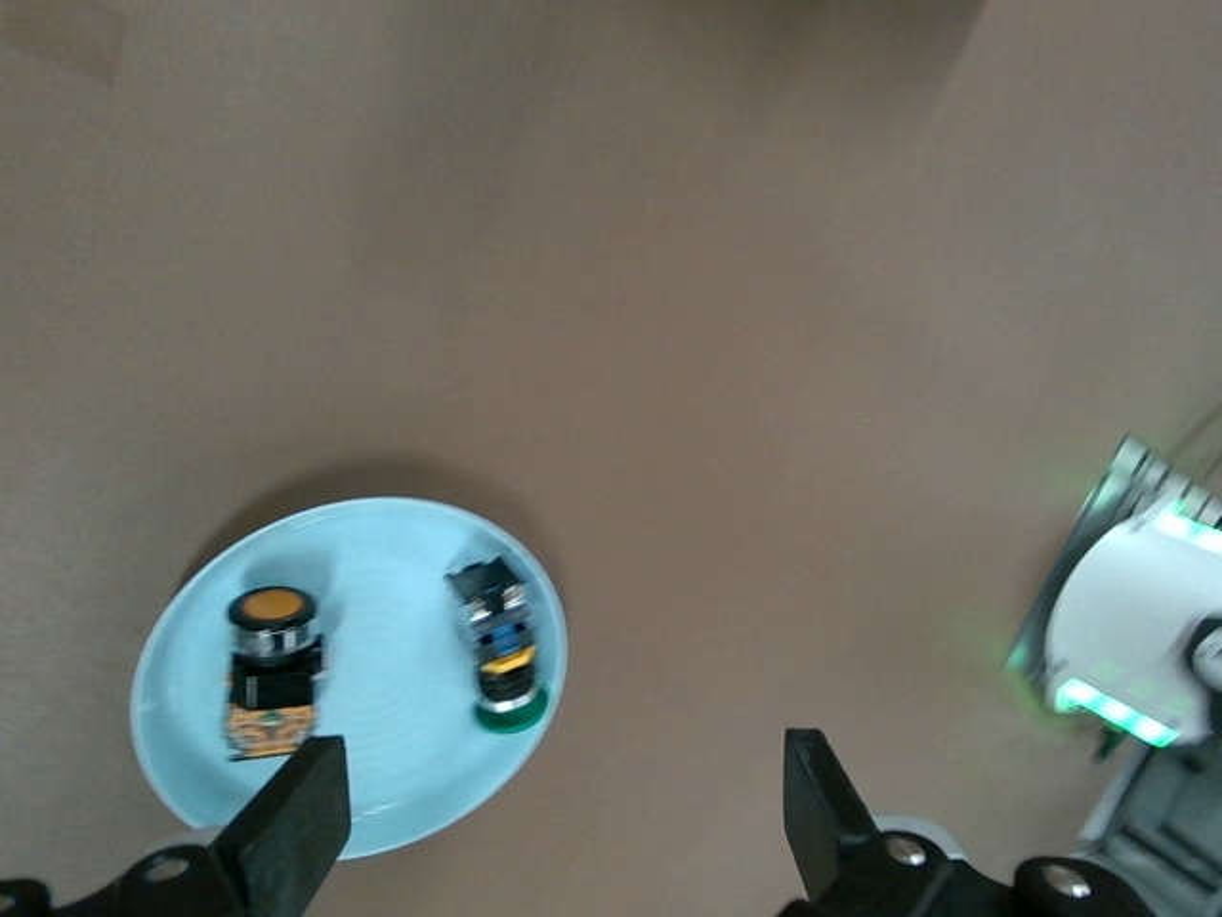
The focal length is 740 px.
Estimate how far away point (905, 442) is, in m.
0.454
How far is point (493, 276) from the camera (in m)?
0.321
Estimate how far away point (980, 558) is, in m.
0.518
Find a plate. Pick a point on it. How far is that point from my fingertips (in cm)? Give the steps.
Where the fingertips would meet: pixel (570, 746), depth: about 16.4 cm
Plate: pixel (411, 738), depth: about 36.9 cm
Ahead = object depth - fingertip depth = 36.9 - 16.4 = 20.5 cm
Right of the fingertips: about -9.3 cm
Down from the fingertips: about 7.4 cm
Total distance = sqrt(ahead^2 + right^2 + down^2) = sqrt(20.5^2 + (-9.3)^2 + 7.4^2) = 23.7 cm
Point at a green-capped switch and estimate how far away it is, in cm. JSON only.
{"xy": [503, 640], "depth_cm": 33.4}
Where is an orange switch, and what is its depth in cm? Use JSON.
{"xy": [273, 669], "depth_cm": 30.5}
